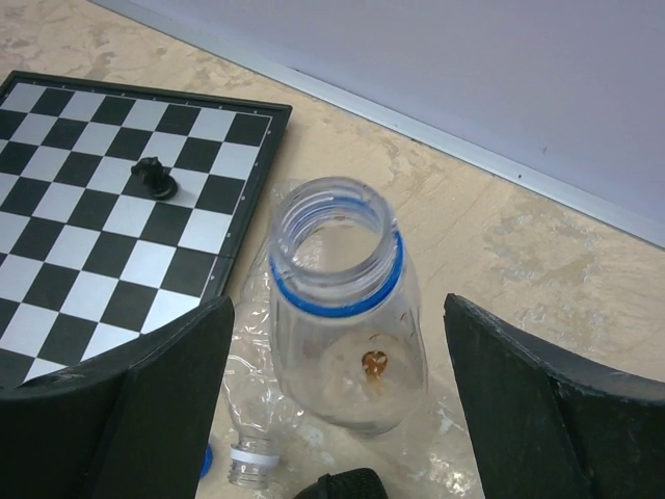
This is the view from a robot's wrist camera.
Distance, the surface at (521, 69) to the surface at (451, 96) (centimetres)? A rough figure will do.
Close to 7 centimetres.

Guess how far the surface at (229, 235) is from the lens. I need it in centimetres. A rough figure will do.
It's roughly 33 centimetres from the lens.

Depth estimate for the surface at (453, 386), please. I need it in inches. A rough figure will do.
Roughly 11 inches from the viewpoint.

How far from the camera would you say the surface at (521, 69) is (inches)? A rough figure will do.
The camera is 12 inches from the surface at (521, 69).

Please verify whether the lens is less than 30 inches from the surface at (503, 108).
yep

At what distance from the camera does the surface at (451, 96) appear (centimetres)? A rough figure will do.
Around 35 centimetres.

